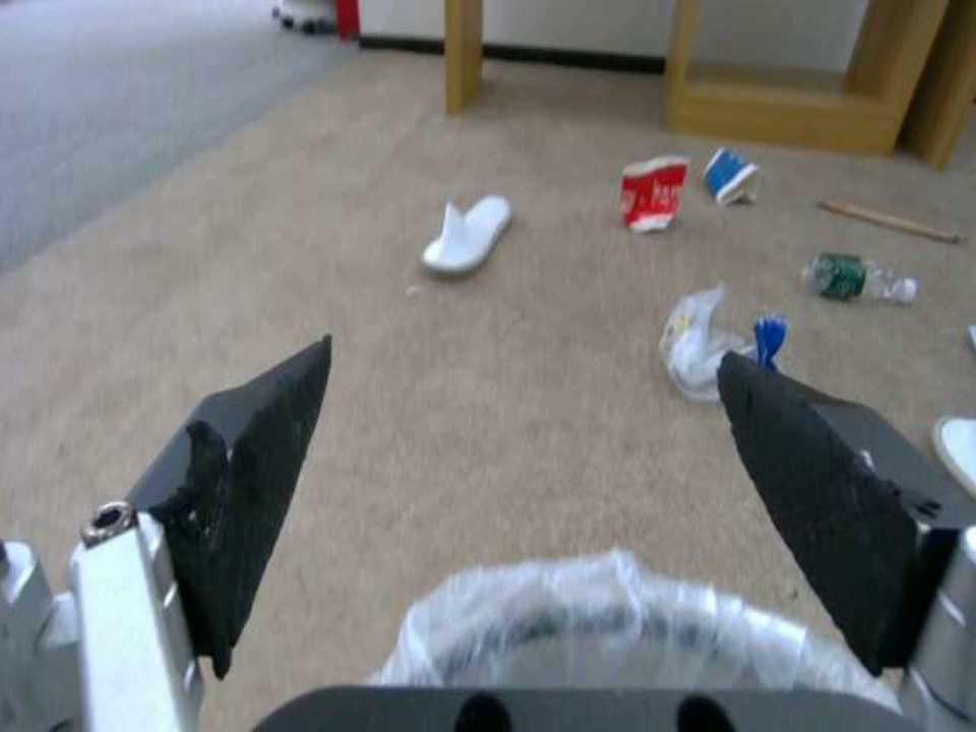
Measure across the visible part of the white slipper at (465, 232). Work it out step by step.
True span: about 9.3 cm
Opposite edges: (445, 222), (493, 246)
Span in the image = sqrt((493 - 445)^2 + (246 - 222)^2) = 54 px
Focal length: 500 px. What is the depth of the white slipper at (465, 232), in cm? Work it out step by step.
Depth = focal length * true span / span in the image = 500 * 9.3 / 54 = 86.1 cm
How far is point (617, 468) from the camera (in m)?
0.599
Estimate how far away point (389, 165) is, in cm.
122.9
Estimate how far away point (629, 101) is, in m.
1.641
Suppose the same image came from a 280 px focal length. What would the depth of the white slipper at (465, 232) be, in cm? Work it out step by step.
Depth = focal length * true span / span in the image = 280 * 9.3 / 54 = 48.2 cm
